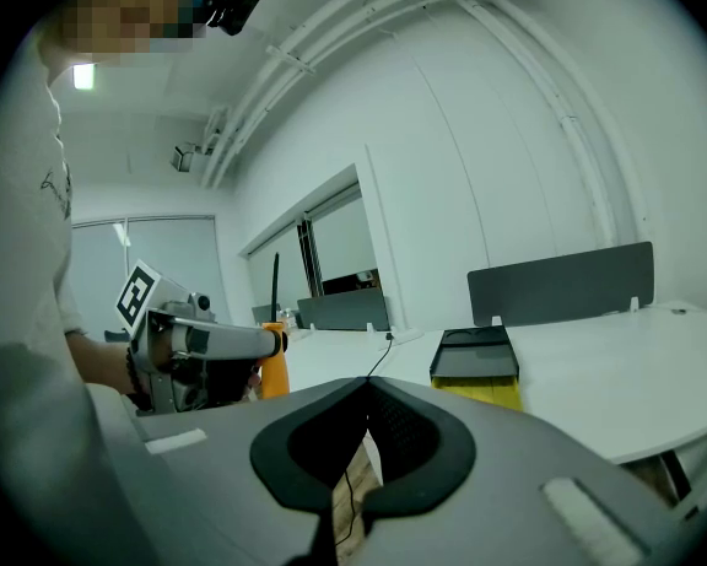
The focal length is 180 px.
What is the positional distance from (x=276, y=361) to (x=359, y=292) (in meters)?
0.890

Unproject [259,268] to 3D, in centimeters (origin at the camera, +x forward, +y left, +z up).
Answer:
(225.9, 120.5, 19.1)

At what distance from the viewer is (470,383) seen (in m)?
0.374

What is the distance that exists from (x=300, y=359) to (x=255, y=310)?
1548 millimetres

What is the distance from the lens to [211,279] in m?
2.121

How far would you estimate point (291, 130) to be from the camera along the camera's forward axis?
1.421m

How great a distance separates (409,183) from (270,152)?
1.657 meters

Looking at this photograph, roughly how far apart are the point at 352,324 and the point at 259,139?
2.407m

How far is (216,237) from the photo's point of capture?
7.223ft

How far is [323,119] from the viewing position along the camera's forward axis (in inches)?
46.14

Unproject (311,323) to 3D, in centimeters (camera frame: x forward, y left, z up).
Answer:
(139.8, 32.8, -31.1)

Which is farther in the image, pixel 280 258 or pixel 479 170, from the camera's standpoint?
pixel 280 258

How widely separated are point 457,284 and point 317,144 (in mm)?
1395

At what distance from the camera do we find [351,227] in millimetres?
1356

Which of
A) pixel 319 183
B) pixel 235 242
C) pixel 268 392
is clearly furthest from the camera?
pixel 235 242

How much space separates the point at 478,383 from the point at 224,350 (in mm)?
511

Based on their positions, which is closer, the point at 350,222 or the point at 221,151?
the point at 350,222

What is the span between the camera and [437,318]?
2.870ft

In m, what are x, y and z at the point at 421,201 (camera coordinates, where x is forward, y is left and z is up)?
(0.849, -0.336, 0.408)

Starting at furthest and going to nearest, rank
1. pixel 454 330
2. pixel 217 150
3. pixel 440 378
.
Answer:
pixel 217 150 → pixel 454 330 → pixel 440 378

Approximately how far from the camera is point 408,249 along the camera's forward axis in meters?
0.928

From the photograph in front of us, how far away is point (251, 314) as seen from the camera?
7.794 ft
